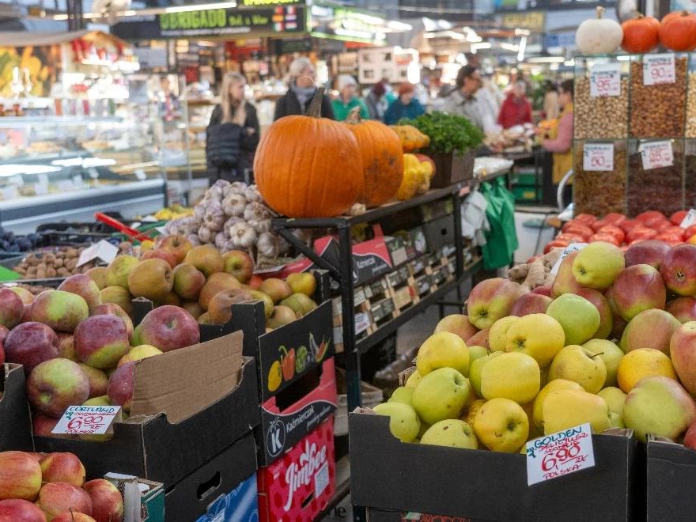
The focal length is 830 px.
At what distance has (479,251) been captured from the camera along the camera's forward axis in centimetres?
616

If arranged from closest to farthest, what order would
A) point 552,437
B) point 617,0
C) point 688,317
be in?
point 552,437 → point 688,317 → point 617,0

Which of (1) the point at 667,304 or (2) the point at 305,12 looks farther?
(2) the point at 305,12

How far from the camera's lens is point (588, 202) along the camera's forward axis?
480cm

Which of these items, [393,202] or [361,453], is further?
[393,202]

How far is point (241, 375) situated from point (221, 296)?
44 centimetres

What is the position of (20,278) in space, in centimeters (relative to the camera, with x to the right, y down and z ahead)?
(-157, 9, 407)

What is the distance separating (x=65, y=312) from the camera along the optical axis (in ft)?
8.51

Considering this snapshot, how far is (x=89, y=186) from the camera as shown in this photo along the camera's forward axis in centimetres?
786

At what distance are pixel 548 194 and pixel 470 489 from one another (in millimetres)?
10409

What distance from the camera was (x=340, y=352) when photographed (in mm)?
3863

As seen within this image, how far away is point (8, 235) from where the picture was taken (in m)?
5.32

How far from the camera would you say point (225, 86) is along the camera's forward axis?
28.8 feet

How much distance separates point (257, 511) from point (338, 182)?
1525 millimetres

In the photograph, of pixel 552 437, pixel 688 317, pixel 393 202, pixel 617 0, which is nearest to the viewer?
pixel 552 437

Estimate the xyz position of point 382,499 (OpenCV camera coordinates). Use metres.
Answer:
(0.07, 0.49, 1.69)

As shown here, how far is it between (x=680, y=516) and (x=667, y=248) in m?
0.80

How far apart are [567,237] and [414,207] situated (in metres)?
1.22

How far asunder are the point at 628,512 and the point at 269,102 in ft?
45.0

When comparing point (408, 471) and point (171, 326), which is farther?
point (171, 326)

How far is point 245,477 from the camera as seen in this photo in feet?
9.36

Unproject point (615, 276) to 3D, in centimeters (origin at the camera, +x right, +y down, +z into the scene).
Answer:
(67, 4, 203)

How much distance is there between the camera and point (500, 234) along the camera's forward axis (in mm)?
6105
